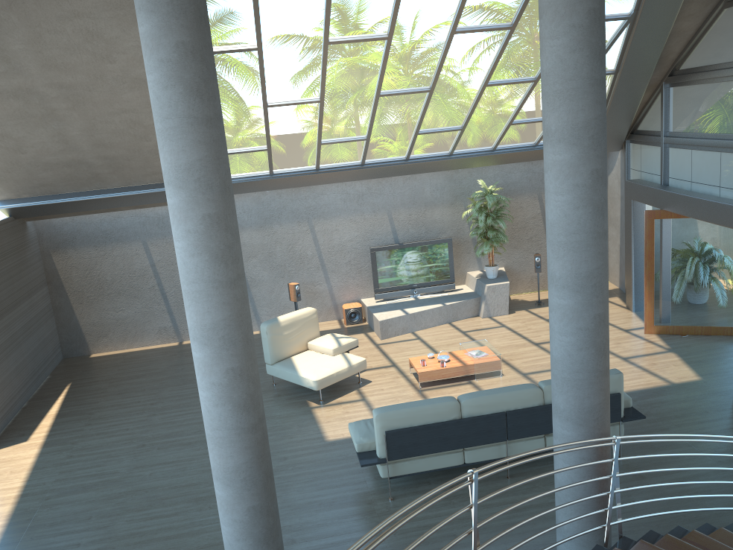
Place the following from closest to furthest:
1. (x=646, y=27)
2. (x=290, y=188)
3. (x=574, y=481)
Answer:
1. (x=574, y=481)
2. (x=646, y=27)
3. (x=290, y=188)

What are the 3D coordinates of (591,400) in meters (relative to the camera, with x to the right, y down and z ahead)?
(1.48, 0.83, 4.35)

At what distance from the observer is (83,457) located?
8187 mm

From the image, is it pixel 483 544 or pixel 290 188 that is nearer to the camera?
pixel 483 544

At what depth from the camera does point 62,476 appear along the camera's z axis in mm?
7753

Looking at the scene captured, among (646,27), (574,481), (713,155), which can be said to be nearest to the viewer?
(574,481)

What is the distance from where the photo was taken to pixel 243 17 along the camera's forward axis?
7039 millimetres

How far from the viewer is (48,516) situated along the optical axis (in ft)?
22.8

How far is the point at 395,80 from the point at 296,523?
5.61 meters

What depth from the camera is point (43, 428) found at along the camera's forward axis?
914cm

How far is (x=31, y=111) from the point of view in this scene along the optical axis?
26.7 ft

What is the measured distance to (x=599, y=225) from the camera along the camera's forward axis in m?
4.11

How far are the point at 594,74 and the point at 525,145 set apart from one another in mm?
7732

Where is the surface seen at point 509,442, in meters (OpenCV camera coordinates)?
(1.47, 1.72, 6.80)

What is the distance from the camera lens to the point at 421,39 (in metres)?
7.96

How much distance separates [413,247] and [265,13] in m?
6.13

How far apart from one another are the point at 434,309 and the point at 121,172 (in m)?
5.69

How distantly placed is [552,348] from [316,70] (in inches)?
204

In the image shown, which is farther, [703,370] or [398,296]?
[398,296]

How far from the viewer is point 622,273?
12846mm

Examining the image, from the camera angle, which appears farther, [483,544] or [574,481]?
[574,481]

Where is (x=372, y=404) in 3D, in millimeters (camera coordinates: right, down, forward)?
(75, 1742, 8901)

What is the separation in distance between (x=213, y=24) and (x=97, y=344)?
729 centimetres
